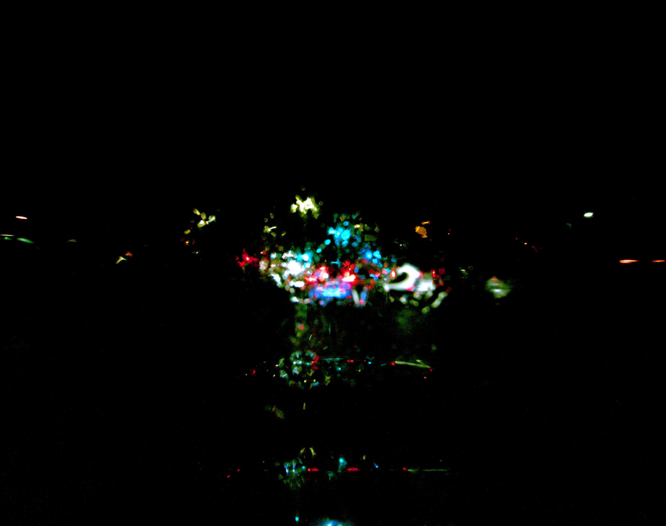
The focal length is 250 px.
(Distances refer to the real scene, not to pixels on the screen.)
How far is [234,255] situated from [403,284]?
5685 millimetres

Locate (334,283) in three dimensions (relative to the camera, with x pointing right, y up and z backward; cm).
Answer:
(-12, -69, -805)

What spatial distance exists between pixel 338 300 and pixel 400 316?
234 cm

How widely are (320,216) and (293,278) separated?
177ft

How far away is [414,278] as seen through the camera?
889 centimetres

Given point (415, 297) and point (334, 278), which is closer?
point (334, 278)

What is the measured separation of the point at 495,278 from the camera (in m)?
8.29

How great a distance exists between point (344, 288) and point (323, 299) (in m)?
0.77

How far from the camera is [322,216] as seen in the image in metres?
74.5

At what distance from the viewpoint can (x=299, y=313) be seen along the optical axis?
7.56 metres

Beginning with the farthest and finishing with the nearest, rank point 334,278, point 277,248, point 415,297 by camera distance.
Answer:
point 415,297 > point 334,278 > point 277,248

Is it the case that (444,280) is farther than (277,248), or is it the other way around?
(444,280)

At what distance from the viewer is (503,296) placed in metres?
8.26

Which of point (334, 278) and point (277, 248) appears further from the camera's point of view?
point (334, 278)

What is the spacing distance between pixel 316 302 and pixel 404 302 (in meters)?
3.16

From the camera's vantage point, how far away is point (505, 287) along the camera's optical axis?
27.2ft

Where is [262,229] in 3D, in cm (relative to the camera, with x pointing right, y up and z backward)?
(-199, 84, -663)

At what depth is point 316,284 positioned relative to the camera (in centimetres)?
803

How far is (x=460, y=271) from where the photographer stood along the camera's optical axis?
8.78m

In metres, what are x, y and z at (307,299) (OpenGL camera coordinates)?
(-0.97, -1.19, -8.05)

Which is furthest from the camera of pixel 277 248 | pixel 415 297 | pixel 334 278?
pixel 415 297

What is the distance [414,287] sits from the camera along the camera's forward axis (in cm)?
889

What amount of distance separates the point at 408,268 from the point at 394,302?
1.33m
